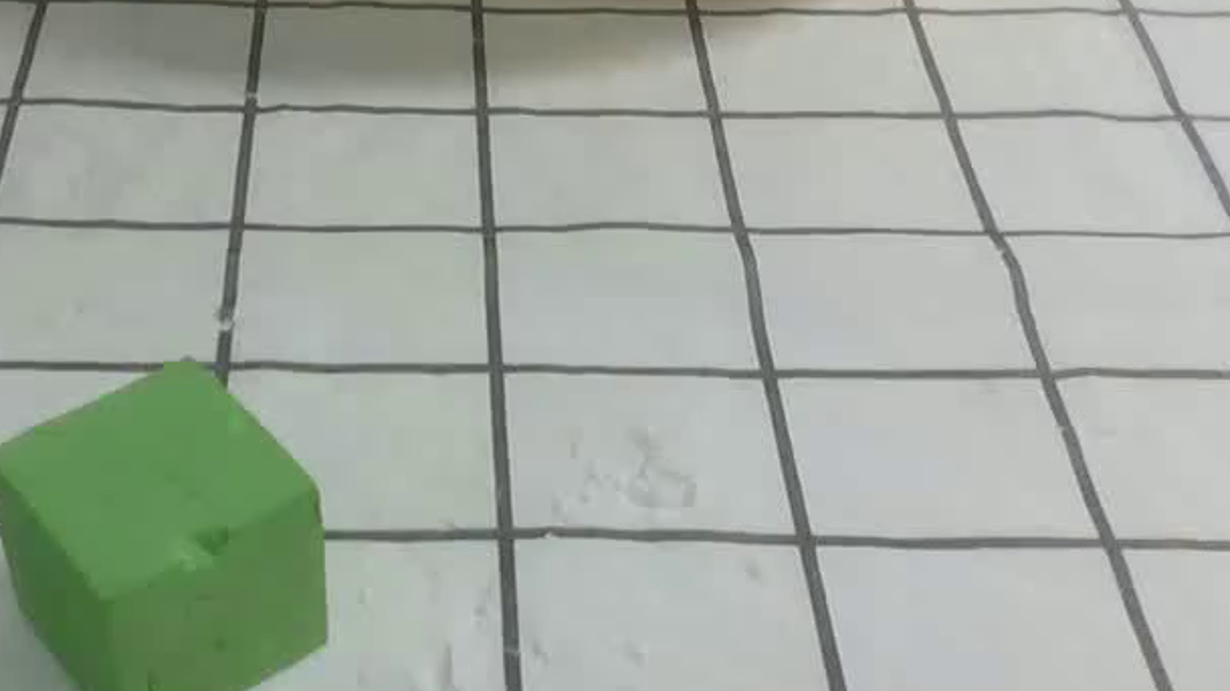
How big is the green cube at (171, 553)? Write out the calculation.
True span ≈ 4.7 cm
Edge pixels: (79, 407), (254, 686)
Span in pixels = √((254 − 79)² + (686 − 407)²) = 329 px
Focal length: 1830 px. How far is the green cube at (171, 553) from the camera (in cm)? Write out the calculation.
Distance = focal length × true span / span in pixels = 1830 × 4.7 / 329 = 26.1 cm
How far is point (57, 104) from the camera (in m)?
0.38
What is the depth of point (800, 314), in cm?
33.3
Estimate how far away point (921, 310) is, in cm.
33.4
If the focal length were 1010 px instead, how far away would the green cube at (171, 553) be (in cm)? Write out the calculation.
Distance = focal length × true span / span in pixels = 1010 × 4.7 / 329 = 14.4 cm
